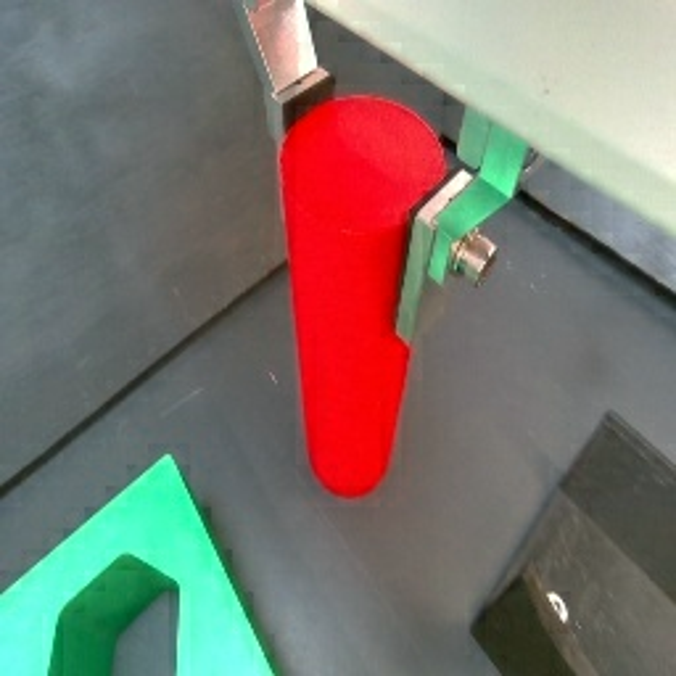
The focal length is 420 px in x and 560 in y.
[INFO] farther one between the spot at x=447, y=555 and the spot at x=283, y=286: spot at x=283, y=286
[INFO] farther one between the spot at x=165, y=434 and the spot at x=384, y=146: spot at x=165, y=434
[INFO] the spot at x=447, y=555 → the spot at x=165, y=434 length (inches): 6.9
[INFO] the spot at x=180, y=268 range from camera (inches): 10.9
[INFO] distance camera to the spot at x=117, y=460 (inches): 9.8
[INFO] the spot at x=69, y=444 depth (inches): 10.0
